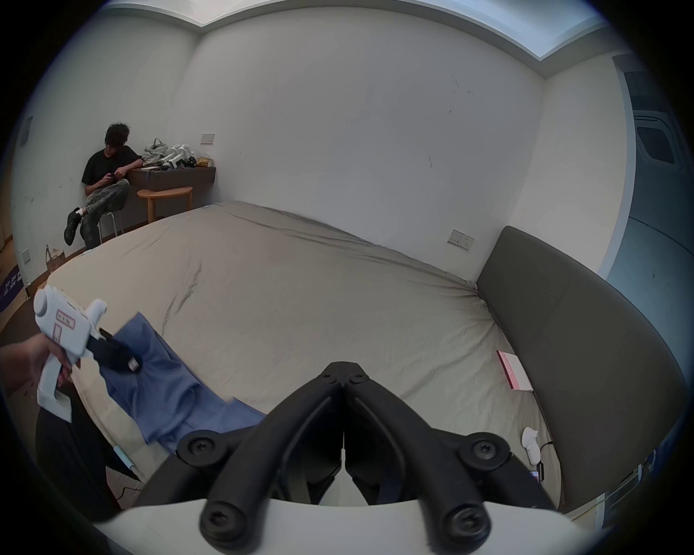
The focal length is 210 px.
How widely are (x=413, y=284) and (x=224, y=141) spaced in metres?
1.796

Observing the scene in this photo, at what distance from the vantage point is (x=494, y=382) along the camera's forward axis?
0.538 m

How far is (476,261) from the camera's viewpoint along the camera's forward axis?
128.4 cm

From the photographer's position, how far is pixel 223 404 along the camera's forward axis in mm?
304

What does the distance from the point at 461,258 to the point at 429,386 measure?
3.592 feet

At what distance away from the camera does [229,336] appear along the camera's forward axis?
1.474 ft

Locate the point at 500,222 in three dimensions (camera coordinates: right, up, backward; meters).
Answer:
(1.063, 0.386, -1.126)

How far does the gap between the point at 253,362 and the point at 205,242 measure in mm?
669

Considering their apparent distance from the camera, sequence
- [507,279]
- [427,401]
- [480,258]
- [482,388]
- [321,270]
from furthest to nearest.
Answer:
1. [480,258]
2. [507,279]
3. [321,270]
4. [482,388]
5. [427,401]

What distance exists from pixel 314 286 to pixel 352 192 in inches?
31.95

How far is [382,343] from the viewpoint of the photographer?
595 millimetres

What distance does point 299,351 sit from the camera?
487 millimetres

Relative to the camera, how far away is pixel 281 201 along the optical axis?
139.8 cm

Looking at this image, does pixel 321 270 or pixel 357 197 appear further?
pixel 357 197

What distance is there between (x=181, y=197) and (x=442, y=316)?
6.069 ft

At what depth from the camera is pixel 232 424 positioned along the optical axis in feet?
0.913

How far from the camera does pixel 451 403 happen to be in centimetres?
44.5

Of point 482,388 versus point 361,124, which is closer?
point 482,388

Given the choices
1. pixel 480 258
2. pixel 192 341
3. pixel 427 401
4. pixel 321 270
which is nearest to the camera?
pixel 192 341

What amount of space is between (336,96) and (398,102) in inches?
15.90

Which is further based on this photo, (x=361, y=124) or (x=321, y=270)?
(x=361, y=124)

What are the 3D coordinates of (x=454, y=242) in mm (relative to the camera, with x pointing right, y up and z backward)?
(736, 243, -1270)

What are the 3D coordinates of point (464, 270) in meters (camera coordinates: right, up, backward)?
(0.853, 0.053, -1.332)
